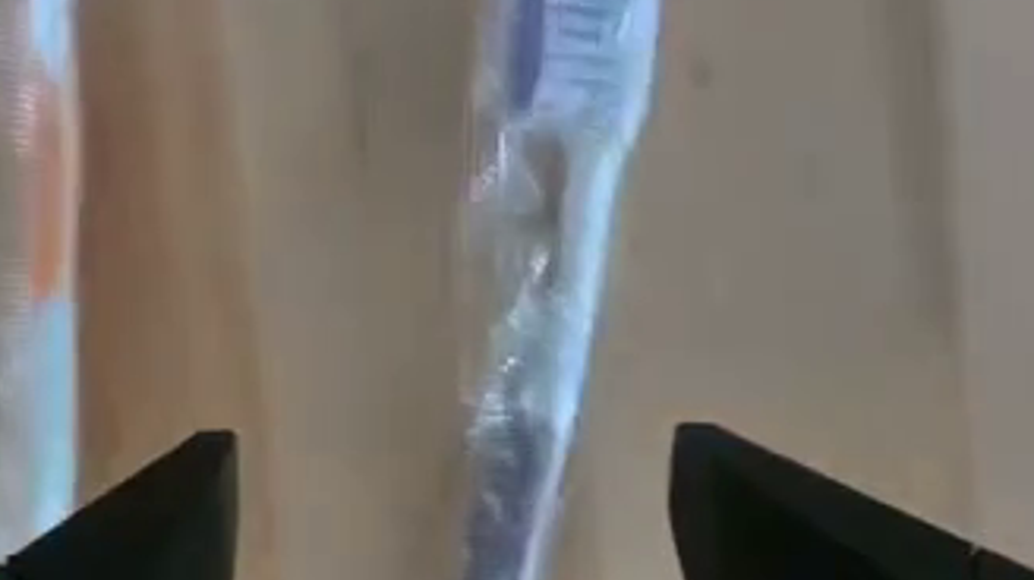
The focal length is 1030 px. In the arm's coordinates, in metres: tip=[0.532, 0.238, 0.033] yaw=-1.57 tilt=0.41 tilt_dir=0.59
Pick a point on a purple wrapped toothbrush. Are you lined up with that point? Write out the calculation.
Purple wrapped toothbrush: at (524, 288)
Going straight down, the gripper lands at: (504, 441)
Offset right in the picture ≈ 0.003 m
Offset up in the picture ≈ 0.020 m
Picture right, in the arm's axes = (cos(yaw), sin(yaw)) = (cos(-1.57), sin(-1.57)) = (0.001, -1.000)
Picture up, in the arm's axes = (-sin(yaw), cos(yaw)) = (1.000, 0.001)
Move = offset right · picture right + offset up · picture up = 0.003 · (0.001, -1.000) + 0.020 · (1.000, 0.001) = (0.020, -0.003) m
Target = tip + move = (0.532, 0.238) + (0.020, -0.003) = (0.552, 0.235) m
Length of the move = √(0.020² + (-0.003)²) = 0.02022 m
Lined up (within 0.02 m)? 0.02022 ≥ 0.02, so no
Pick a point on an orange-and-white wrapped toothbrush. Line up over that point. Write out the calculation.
Orange-and-white wrapped toothbrush: at (33, 124)
Going straight down, the gripper lands at: (504, 441)
Offset right in the picture ≈ -0.066 m
Offset up in the picture ≈ 0.044 m
Picture right, in the arm's axes = (cos(yaw), sin(yaw)) = (cos(-1.57), sin(-1.57)) = (0.001, -1.000)
Picture up, in the arm's axes = (-sin(yaw), cos(yaw)) = (1.000, 0.001)
Move = offset right · picture right + offset up · picture up = -0.066 · (0.001, -1.000) + 0.044 · (1.000, 0.001) = (0.044, 0.066) m
Target = tip + move = (0.532, 0.238) + (0.044, 0.066) = (0.576, 0.304) m
Length of the move = √(0.044² + 0.066²) = 0.079 m
Lined up to begin with (within 0.02 m)? 0.079 ≥ 0.02, so no
